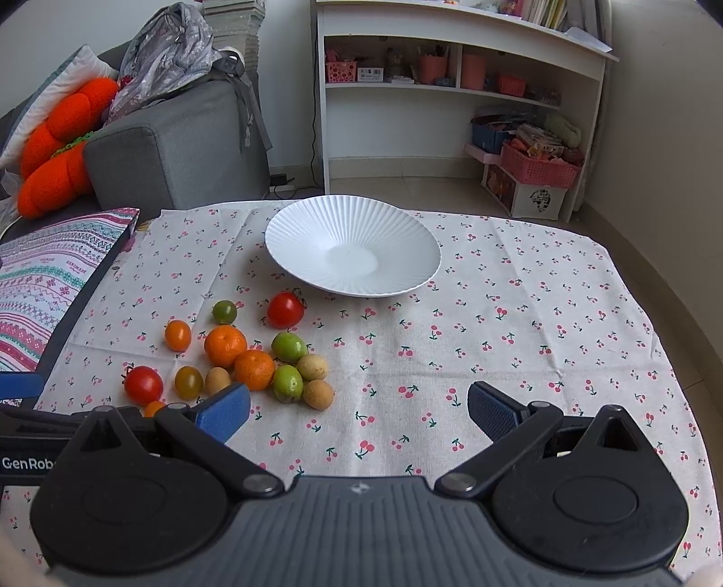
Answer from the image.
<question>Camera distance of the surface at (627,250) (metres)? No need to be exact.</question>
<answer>about 0.91 m</answer>
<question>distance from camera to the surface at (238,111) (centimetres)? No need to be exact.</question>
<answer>about 79 cm</answer>
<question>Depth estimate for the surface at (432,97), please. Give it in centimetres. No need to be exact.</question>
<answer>about 117 cm</answer>
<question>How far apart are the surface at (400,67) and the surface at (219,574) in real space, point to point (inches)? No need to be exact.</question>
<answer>about 53 in</answer>
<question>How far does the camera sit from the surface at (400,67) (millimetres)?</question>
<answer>about 994 mm</answer>
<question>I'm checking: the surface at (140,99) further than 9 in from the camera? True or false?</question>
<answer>true</answer>
